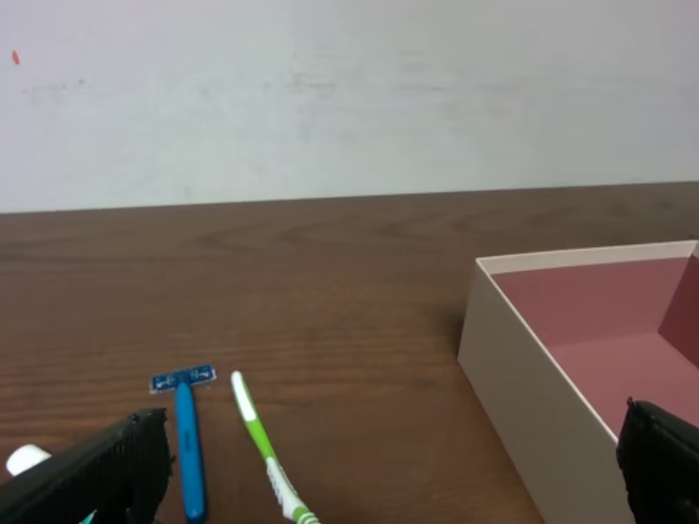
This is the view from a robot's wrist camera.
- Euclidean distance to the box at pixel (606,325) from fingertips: 344 mm
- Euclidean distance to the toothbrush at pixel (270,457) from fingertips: 206 mm
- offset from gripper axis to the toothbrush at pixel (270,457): left 66 mm, down 150 mm
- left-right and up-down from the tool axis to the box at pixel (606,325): right 182 mm, down 144 mm
